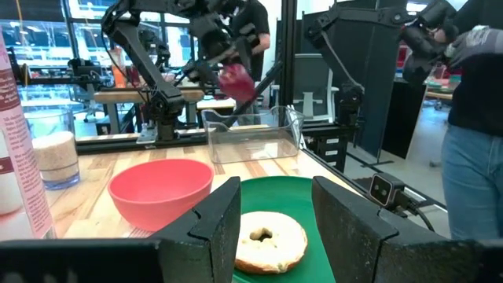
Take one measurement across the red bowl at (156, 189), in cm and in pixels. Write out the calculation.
Physical size: about 14.6 cm
Edge pixels: (120, 211), (208, 166)
Size in the image = sqrt((208 - 120)^2 + (211 - 166)^2) = 99 px
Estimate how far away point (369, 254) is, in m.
0.06
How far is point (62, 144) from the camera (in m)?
0.49
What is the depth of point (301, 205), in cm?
42.9
